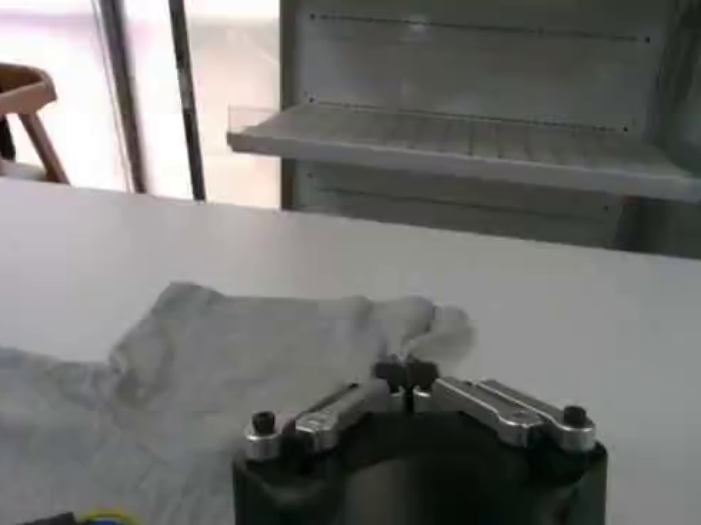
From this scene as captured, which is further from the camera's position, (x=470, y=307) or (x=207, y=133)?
(x=207, y=133)

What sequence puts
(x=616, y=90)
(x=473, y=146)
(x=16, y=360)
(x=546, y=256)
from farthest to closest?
(x=616, y=90), (x=473, y=146), (x=546, y=256), (x=16, y=360)

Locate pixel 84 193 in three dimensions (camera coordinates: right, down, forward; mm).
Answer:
(-240, -63, 451)

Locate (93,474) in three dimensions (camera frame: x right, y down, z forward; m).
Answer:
(-0.092, 0.077, 0.177)

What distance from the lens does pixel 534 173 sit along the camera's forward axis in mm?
827

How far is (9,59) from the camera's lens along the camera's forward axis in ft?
5.79

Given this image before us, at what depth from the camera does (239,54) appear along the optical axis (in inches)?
58.34

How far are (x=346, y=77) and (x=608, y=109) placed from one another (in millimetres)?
653

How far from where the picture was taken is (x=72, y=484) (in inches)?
6.80

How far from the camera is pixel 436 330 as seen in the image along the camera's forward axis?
0.844 ft

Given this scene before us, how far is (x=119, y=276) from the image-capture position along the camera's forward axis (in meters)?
0.31

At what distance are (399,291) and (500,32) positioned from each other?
102.0 centimetres

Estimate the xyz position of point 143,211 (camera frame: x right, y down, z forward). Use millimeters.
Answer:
(-172, -42, 411)

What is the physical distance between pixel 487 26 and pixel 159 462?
1.17 metres

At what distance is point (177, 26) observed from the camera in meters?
0.80

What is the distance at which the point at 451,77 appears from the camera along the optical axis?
1.16 metres

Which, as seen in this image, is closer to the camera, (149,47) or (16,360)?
(16,360)

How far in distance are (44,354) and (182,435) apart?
0.10 metres

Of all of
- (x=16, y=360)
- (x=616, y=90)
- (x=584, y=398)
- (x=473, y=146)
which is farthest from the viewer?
(x=616, y=90)

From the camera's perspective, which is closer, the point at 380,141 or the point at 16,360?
the point at 16,360

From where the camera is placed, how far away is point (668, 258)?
13.46 inches

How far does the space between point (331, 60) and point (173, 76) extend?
657mm

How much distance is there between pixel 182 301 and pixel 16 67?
1.76m
